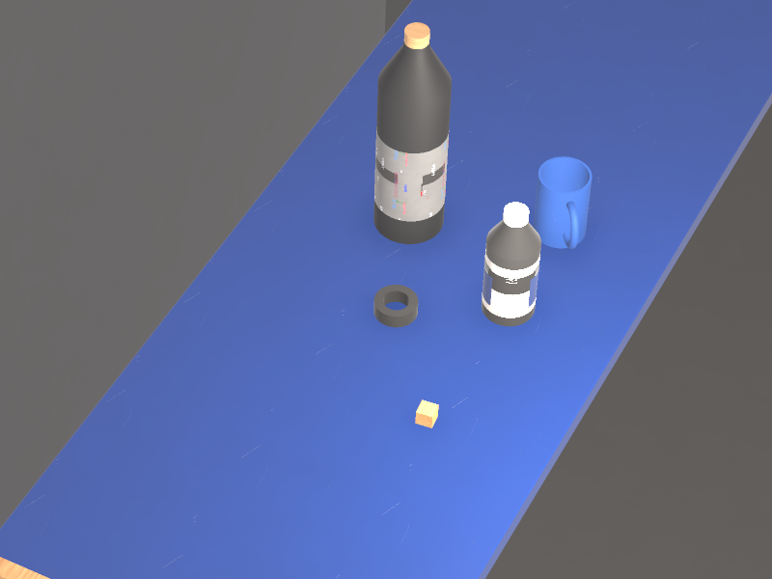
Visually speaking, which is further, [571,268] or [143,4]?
[143,4]

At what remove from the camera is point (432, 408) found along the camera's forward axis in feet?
9.994

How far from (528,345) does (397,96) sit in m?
0.340

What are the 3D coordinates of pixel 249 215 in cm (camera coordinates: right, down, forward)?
(-17.1, -9.3, 328.8)

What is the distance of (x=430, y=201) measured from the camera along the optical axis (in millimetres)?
3217

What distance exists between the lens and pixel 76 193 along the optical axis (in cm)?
352.6

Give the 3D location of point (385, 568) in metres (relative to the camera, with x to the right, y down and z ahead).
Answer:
(-0.001, 0.310, 2.908)

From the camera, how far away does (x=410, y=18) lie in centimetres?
355.9

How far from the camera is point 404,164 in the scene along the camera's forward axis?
316.3cm

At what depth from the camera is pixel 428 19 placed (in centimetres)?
355.8

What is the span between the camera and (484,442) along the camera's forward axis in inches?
119.67

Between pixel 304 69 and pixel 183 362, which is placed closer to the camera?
pixel 183 362

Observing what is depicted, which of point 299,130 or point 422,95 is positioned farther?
point 299,130

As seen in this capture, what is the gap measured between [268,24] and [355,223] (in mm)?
744

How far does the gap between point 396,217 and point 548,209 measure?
18.8 centimetres

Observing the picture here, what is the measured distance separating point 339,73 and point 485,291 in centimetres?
121.7

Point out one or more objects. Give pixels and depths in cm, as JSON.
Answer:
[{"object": "mug", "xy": [563, 202], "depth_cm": 320.4}, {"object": "cube", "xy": [427, 414], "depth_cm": 304.0}]

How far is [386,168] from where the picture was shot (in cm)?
318.4
